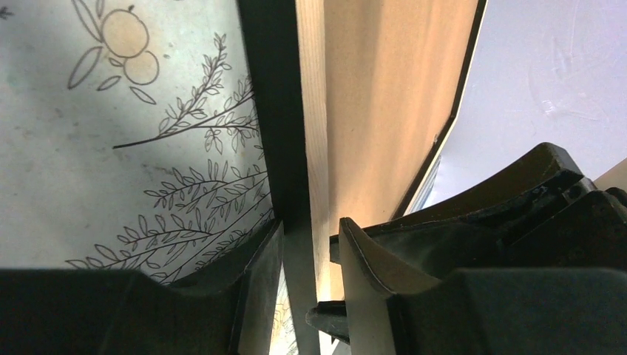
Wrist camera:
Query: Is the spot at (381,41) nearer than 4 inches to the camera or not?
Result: no
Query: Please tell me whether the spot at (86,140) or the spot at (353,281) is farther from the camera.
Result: The spot at (353,281) is the more distant one.
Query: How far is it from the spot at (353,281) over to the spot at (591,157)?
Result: Roughly 24.8 inches in a straight line.
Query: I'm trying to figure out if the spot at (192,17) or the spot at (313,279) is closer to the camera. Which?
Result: The spot at (192,17), by the look of it.
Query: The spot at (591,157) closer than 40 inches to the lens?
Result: yes
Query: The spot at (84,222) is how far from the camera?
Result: Maybe 2.9 inches.
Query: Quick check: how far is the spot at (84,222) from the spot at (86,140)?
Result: The distance is about 0.8 inches.
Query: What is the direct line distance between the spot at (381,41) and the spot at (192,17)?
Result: It comes to 4.9 inches.
